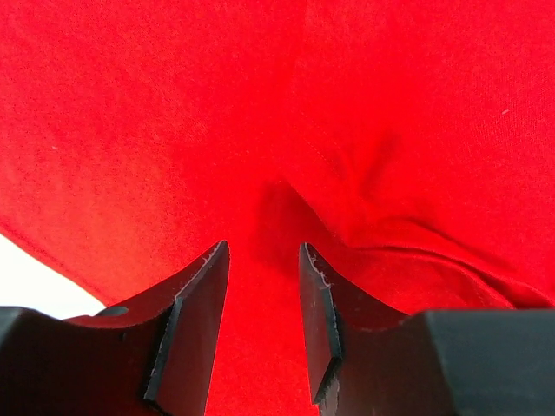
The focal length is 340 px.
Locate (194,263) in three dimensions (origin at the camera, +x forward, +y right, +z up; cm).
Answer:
(11.6, -2.8, -1.9)

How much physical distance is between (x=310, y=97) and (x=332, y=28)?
1.15 inches

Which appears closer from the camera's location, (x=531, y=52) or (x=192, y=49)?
(x=531, y=52)

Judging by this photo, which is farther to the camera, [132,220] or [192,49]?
[132,220]

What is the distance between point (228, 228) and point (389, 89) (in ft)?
0.340

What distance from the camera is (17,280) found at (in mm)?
242

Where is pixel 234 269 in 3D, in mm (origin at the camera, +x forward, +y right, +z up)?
(188, -24, -34)

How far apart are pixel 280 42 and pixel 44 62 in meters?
0.139

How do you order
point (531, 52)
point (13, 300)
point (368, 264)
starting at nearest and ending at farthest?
point (531, 52)
point (368, 264)
point (13, 300)

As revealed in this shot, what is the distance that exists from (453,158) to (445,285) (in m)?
0.059

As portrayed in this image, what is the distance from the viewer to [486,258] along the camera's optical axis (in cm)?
14.8

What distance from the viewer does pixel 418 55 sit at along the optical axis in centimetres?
13.7

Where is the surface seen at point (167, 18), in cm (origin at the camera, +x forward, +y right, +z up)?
(16.6, -5.4, 9.2)

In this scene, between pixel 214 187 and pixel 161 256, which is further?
pixel 161 256

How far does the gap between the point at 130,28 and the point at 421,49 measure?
0.140 m

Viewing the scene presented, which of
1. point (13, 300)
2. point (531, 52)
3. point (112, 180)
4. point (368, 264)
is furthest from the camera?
point (13, 300)

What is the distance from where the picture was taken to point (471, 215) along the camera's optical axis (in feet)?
0.477

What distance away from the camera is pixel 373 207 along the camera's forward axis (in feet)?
0.517

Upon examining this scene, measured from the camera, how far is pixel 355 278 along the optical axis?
0.169 metres

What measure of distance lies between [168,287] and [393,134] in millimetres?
111

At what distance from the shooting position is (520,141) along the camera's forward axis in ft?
0.440

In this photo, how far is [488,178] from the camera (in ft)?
0.460

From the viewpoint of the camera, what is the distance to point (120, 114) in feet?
0.609
